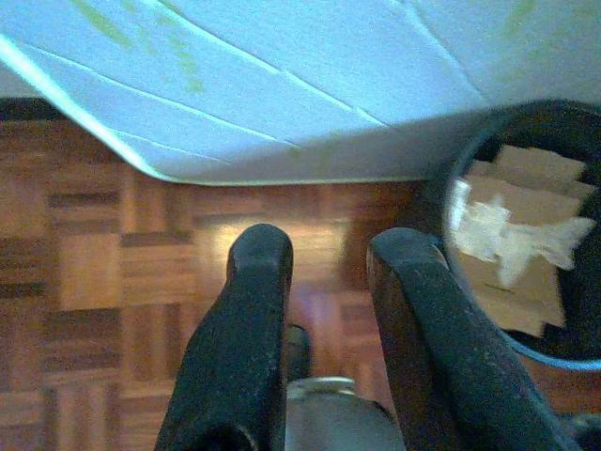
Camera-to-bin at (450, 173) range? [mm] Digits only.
455

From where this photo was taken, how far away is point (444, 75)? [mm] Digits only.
331

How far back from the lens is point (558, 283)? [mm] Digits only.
544

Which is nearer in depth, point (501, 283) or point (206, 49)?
point (206, 49)

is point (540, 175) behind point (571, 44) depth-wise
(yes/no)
yes

